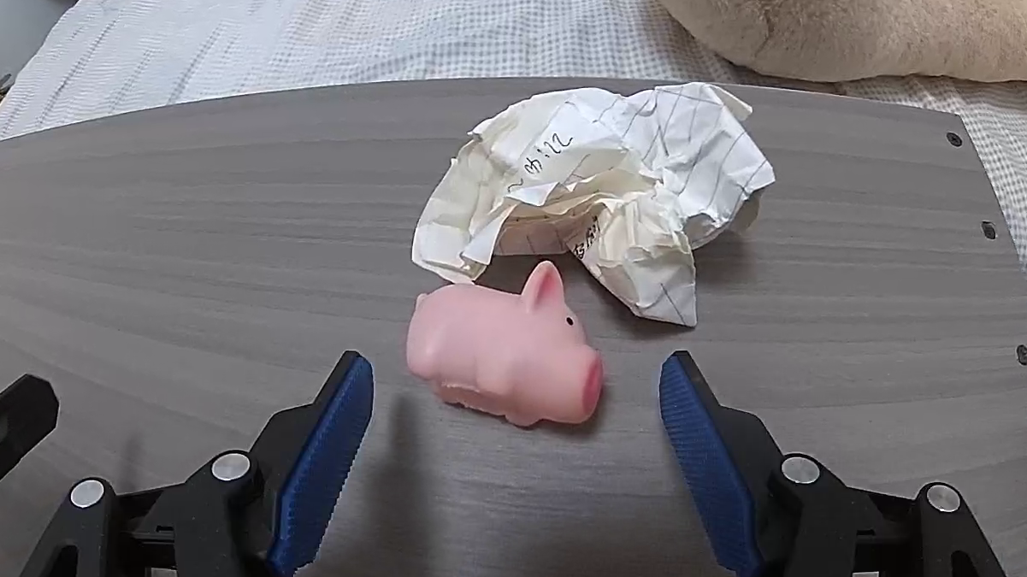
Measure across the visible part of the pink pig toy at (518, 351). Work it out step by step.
Physical size: about 3.8 cm
Edge pixels: (420, 377), (584, 335)
Size in pixels = sqrt((584 - 420)^2 + (377 - 335)^2) = 169 px
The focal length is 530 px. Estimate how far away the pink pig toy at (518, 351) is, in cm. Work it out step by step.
Depth = focal length * physical size / size in pixels = 530 * 3.8 / 169 = 11.9 cm
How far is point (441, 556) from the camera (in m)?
0.114
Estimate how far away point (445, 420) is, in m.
0.134
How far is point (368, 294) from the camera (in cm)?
15.8
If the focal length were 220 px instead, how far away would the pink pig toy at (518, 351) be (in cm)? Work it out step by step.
Depth = focal length * physical size / size in pixels = 220 * 3.8 / 169 = 4.9 cm
